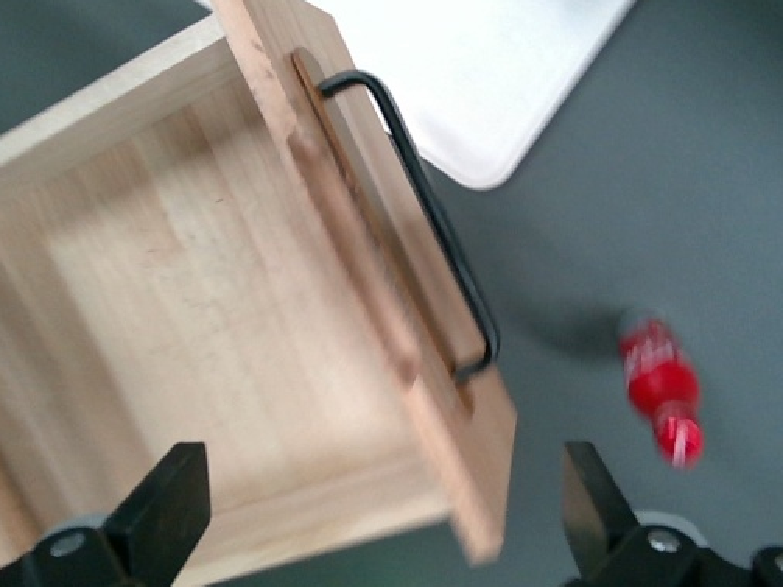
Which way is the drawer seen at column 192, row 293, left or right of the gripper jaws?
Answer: Left.
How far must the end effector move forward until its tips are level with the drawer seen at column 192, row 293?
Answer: 8.9 inches.
